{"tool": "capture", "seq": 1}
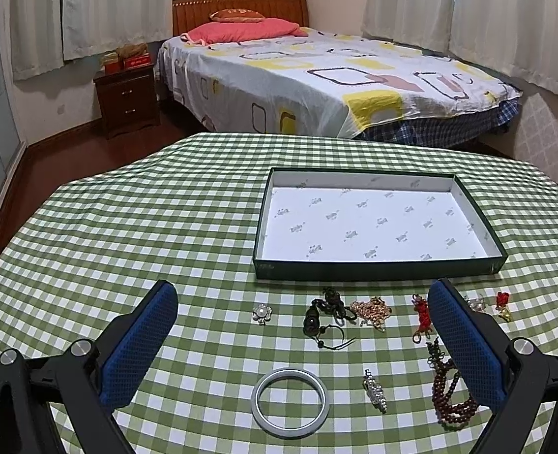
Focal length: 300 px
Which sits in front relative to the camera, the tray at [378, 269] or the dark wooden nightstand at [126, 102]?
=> The tray
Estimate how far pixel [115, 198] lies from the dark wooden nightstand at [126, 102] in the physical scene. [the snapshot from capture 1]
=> About 1788 millimetres
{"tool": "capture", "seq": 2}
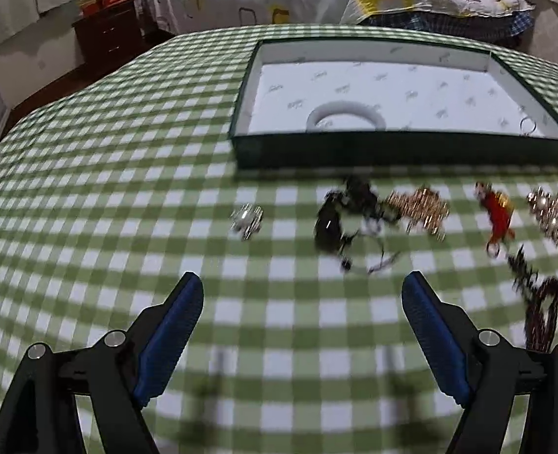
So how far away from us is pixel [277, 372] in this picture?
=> About 142 millimetres
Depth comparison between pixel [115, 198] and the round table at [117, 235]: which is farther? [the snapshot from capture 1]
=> Pixel [115, 198]
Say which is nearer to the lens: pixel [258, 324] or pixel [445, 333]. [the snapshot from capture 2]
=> Pixel [445, 333]
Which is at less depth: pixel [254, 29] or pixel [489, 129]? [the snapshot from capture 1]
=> Pixel [489, 129]
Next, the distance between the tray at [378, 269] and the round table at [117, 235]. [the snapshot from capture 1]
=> About 374 millimetres
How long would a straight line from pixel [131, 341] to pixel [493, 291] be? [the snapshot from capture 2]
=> About 188 millimetres
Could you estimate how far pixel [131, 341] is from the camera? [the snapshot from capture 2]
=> About 76 millimetres
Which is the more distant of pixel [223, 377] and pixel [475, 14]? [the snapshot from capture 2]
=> Pixel [475, 14]
